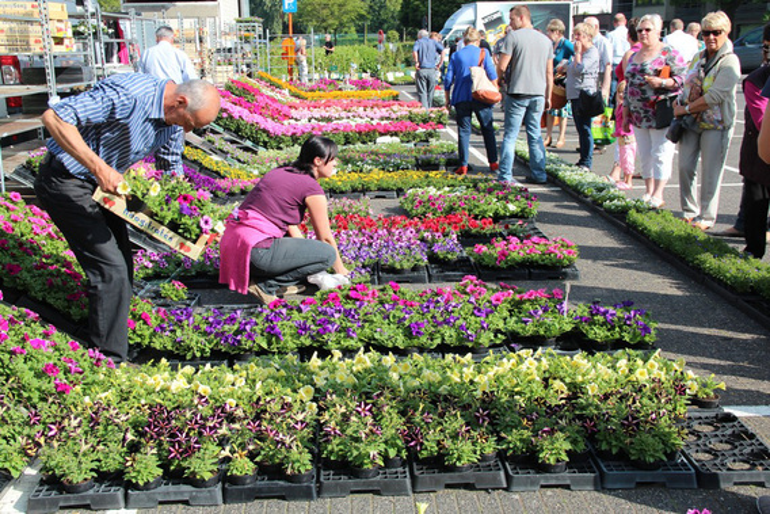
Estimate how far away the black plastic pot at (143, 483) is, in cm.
341.8
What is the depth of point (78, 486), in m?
3.395
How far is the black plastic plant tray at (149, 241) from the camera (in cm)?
675.8
